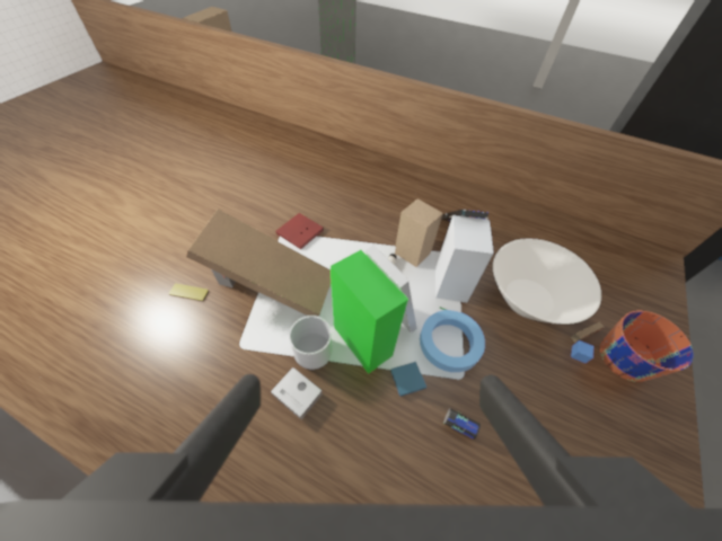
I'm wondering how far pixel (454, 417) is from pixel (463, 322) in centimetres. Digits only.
18
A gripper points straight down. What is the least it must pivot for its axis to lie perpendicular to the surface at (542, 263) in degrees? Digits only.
56
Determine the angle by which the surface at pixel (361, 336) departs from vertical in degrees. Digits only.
0
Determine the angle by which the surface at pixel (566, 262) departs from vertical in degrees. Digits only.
32
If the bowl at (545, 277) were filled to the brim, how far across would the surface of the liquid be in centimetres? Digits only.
19
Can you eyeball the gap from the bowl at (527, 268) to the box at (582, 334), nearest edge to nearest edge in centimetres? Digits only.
3
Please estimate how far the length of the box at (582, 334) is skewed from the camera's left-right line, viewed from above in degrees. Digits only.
24
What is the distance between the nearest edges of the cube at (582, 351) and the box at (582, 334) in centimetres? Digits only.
1
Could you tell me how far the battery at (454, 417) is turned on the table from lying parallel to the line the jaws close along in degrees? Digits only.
27
